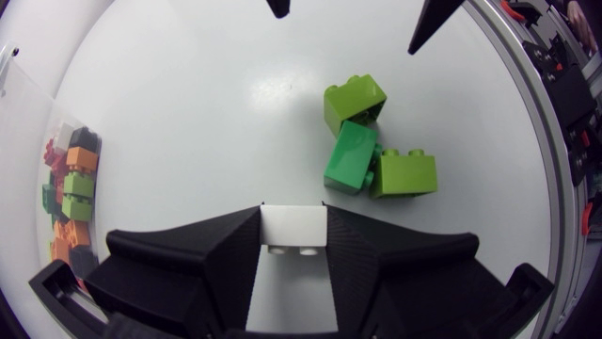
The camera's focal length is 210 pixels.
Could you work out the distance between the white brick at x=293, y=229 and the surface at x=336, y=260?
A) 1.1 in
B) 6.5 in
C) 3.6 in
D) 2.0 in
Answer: A
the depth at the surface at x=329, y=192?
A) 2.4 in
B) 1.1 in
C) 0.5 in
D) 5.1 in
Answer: D
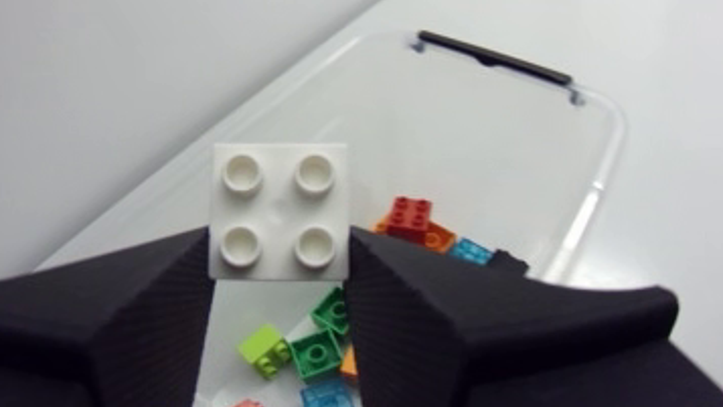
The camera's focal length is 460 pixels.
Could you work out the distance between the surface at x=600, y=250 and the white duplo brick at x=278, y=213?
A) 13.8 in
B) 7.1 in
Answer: A
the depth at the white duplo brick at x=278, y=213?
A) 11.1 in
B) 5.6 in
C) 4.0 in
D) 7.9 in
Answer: C
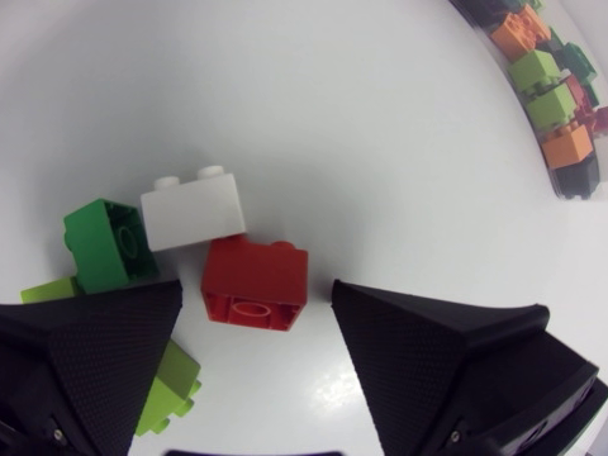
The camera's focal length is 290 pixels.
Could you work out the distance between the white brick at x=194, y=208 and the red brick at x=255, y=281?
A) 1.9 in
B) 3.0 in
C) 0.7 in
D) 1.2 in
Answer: D
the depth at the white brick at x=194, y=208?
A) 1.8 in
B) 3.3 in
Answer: B
